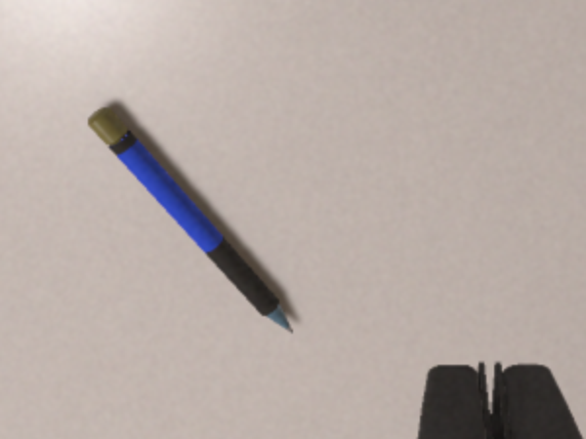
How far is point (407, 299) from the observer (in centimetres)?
22.9

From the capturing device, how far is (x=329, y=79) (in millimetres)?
188

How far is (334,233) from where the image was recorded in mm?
217

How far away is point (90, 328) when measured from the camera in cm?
25.5

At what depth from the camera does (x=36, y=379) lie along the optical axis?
27.3 centimetres

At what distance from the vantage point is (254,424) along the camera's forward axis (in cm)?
27.3

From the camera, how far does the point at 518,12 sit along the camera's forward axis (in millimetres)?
170

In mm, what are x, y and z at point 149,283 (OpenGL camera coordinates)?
(-44, -20, -239)

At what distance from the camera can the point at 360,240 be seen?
0.218 m

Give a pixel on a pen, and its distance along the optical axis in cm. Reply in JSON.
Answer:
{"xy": [186, 213], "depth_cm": 21.3}
